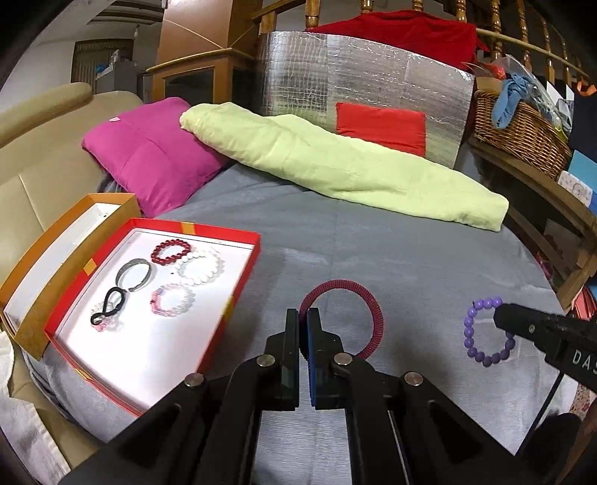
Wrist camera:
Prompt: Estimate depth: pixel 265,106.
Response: about 91.9 centimeters

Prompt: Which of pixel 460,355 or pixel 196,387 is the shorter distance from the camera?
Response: pixel 196,387

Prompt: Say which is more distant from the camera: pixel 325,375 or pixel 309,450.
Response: pixel 309,450

